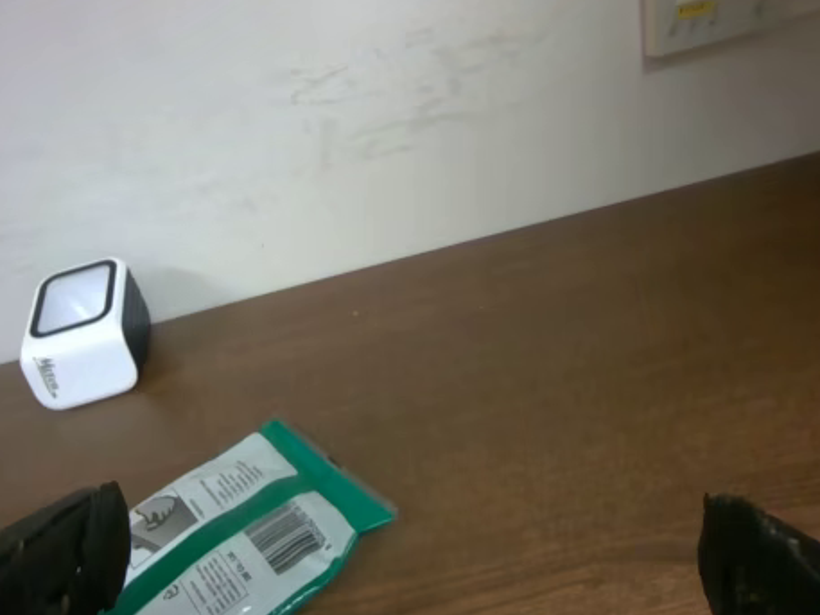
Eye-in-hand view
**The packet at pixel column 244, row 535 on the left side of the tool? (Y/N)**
Y.

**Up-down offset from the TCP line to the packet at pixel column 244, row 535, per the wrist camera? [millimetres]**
Just 167 mm down.

